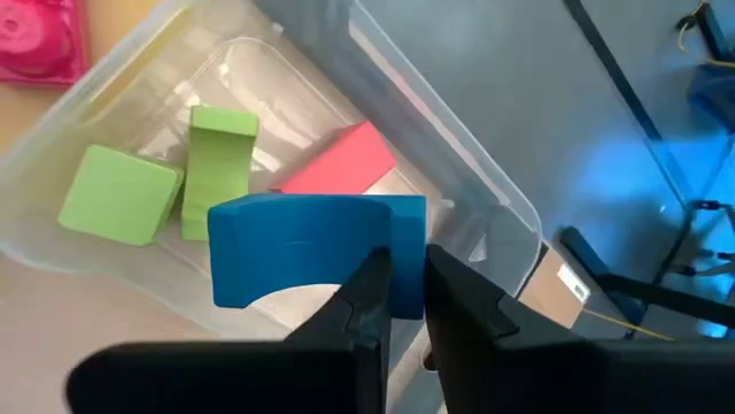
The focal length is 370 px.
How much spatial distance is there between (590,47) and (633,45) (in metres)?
0.284

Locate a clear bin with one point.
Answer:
(461,189)

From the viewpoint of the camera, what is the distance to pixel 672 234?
75.02 inches

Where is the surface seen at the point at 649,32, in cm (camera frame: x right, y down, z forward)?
(127.6, -78.3, 167.0)

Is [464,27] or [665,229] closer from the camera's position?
[464,27]

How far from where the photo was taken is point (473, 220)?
0.250m

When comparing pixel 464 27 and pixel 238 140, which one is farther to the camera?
pixel 464 27

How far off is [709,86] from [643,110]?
0.404 meters

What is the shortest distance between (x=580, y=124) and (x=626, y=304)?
82.8 centimetres

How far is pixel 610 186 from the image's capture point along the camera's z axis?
5.460 ft

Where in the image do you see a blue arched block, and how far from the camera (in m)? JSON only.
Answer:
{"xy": [301, 255], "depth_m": 0.121}

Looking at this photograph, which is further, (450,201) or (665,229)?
(665,229)

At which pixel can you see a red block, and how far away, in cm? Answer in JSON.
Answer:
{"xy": [339, 161], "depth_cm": 19.2}

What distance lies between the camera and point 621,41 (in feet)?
5.260

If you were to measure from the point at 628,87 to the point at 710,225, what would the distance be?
1.030 m

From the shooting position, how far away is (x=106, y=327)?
0.186 meters

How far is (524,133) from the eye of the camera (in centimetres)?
141.6

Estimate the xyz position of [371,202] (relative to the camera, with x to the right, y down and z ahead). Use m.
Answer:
(0.001, -0.001, 0.114)

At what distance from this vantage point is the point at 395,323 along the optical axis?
241mm

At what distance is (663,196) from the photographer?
1839mm
